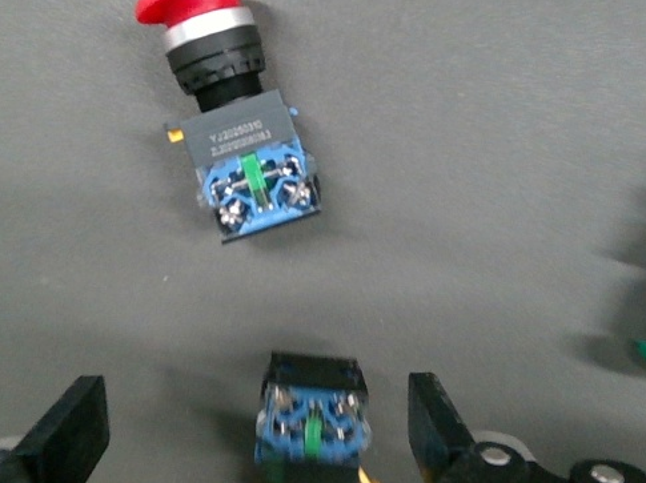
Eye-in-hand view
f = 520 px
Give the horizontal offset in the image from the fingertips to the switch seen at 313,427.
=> 0.017 m to the right
